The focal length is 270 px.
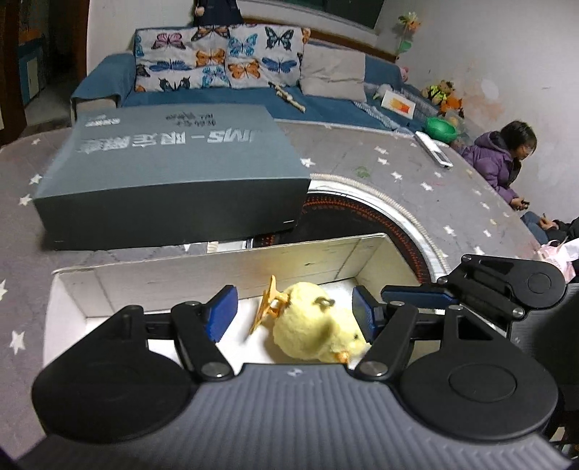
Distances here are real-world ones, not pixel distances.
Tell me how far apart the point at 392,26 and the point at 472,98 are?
4.211ft

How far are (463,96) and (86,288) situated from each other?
8.478 feet

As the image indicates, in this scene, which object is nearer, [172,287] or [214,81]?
[172,287]

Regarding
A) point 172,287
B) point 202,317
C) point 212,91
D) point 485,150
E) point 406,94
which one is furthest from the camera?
point 406,94

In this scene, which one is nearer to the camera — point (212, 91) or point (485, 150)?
point (485, 150)

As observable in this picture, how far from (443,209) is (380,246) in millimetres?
277

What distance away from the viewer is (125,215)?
0.207 m

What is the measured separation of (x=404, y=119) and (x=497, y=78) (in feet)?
3.110

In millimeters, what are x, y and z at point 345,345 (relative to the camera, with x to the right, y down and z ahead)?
(35, 85, 181)

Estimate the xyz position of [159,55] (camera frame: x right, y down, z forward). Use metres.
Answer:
(-0.802, -1.007, 1.195)

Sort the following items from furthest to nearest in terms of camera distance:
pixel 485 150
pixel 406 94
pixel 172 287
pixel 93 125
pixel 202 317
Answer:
pixel 406 94, pixel 485 150, pixel 93 125, pixel 172 287, pixel 202 317

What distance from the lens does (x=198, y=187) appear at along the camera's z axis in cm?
22.1

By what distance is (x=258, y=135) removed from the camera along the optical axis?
0.301 metres

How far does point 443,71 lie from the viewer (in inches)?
74.64

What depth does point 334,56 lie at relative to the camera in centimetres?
170.8

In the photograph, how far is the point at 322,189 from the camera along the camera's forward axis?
0.379 meters

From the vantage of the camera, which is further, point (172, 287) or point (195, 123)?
point (195, 123)

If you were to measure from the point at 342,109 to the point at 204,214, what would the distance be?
164.7cm

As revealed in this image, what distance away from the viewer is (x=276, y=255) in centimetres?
20.0

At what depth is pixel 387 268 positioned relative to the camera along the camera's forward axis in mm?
238

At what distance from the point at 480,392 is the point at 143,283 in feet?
0.640

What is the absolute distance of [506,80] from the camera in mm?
1399

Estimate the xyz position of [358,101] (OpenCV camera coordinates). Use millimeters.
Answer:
(475, -978, 1888)
